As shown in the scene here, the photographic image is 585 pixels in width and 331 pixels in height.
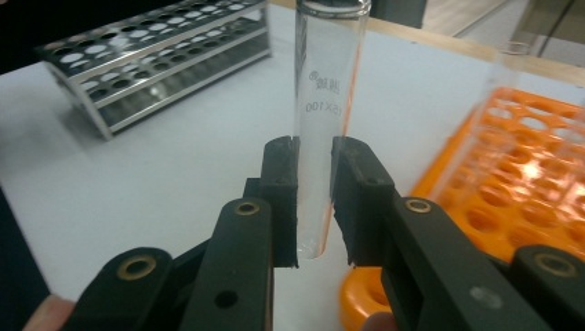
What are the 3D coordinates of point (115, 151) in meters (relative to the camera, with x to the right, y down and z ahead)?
(-0.177, -0.014, 0.299)

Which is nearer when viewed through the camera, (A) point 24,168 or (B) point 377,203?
(B) point 377,203

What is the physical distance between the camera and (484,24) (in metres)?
2.185

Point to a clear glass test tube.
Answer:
(318,104)

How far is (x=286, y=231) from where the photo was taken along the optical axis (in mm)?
80

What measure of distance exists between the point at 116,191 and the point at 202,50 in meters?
0.190

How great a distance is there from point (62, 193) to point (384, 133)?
0.301m

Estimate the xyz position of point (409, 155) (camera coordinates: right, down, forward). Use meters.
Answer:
(0.107, -0.009, 0.274)

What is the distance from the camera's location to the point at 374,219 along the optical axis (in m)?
0.079

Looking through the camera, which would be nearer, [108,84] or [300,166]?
[300,166]

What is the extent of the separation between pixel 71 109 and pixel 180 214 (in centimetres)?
23.6

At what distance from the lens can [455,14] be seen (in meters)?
2.338

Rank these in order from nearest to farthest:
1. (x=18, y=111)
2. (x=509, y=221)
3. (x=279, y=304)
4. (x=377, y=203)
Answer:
(x=377, y=203) → (x=509, y=221) → (x=279, y=304) → (x=18, y=111)

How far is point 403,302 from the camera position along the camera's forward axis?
69mm

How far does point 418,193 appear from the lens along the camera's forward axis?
18.0 cm

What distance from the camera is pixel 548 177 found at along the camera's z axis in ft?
0.605

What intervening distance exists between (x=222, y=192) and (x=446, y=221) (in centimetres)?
20.8

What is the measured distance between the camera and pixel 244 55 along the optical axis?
397 mm
